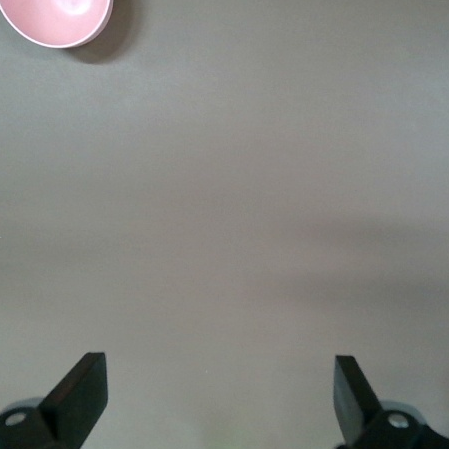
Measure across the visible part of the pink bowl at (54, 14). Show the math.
Actual span ≈ 12.2 cm
Edges: (3, 15), (110, 15)
Apparent span = 110 - 3 = 107 px
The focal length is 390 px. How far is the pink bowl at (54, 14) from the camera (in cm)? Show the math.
Depth = focal length × actual span / apparent span = 390 × 12.2 / 107 = 44.5 cm
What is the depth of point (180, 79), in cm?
51.2
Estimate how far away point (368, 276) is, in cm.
57.8
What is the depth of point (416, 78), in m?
0.512
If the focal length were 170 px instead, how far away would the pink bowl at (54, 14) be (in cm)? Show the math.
Depth = focal length × actual span / apparent span = 170 × 12.2 / 107 = 19.4 cm
